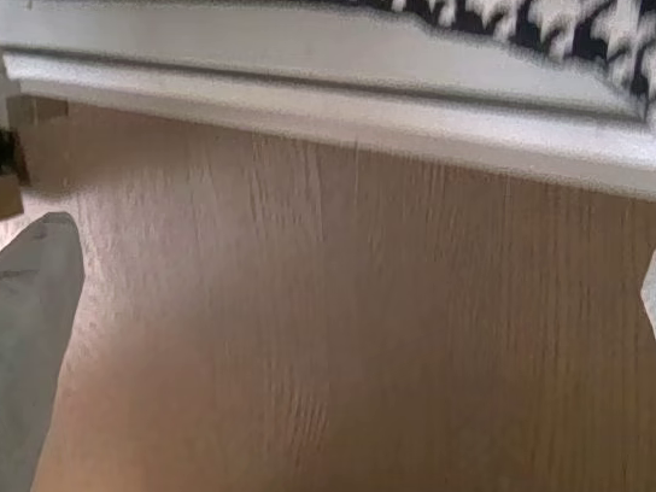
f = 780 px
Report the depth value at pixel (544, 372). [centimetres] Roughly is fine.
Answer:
47 centimetres
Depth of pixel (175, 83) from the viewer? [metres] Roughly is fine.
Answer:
0.49 metres
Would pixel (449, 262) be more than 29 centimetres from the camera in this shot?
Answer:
yes
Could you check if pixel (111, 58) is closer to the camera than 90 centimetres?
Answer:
yes
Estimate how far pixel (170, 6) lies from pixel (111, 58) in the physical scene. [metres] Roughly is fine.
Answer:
0.07 metres
